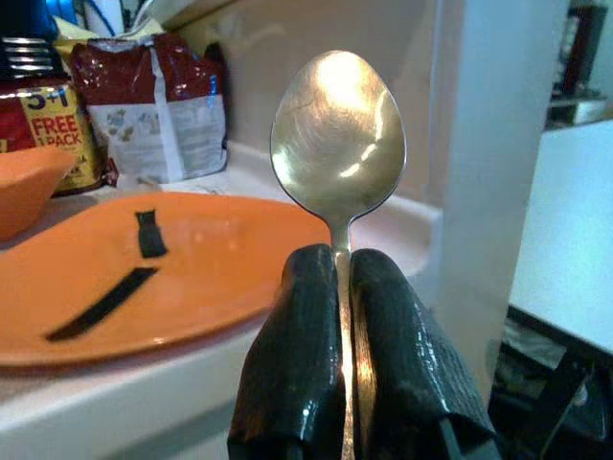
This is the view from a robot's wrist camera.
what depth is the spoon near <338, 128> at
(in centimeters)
About 12.2 centimeters.

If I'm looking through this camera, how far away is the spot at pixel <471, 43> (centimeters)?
Close to 20.8 centimeters.

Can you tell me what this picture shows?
A metal spoon is held upright between two black gripper fingers, with an orange plate-like item bearing black strips and some packaged goods on a pale counter behind it.

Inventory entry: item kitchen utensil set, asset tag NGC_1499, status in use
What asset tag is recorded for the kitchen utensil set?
NGC_1499

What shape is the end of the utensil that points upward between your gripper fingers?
A rounded oval

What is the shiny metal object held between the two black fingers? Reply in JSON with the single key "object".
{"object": "spoon"}

